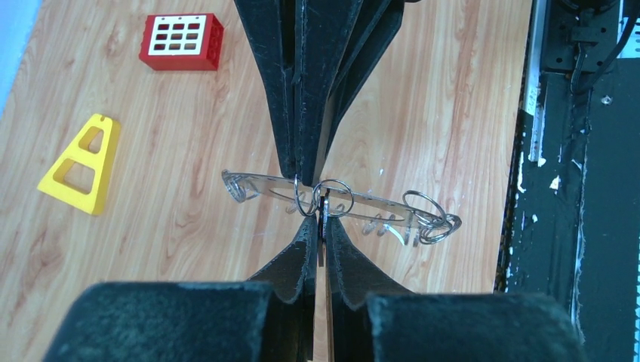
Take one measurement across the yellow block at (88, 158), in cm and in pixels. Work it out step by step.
Physical span ≈ 12.3 cm
Opposite edges: (68, 203), (108, 118)
Span in the image = √((108 − 68)² + (203 − 118)²) = 94 px
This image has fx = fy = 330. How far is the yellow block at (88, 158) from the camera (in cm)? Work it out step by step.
Depth = focal length × physical span / span in the image = 330 × 12.3 / 94 = 43.2 cm
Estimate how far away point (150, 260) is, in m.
0.41
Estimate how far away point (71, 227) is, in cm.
43.3
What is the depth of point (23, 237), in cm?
44.3
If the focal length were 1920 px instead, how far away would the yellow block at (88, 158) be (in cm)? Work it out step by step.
Depth = focal length × physical span / span in the image = 1920 × 12.3 / 94 = 251.2 cm
